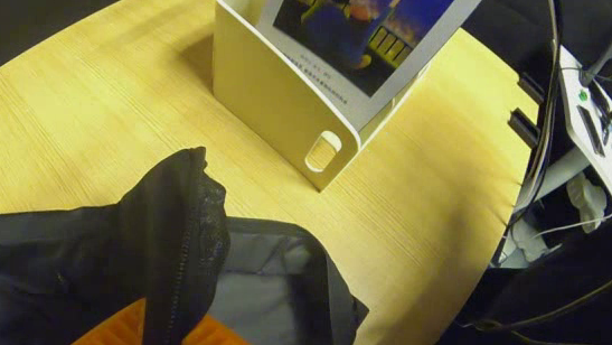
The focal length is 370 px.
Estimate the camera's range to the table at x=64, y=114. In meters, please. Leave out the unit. 0.427
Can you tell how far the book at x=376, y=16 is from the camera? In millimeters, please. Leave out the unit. 321
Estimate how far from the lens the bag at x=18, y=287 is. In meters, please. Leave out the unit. 0.266
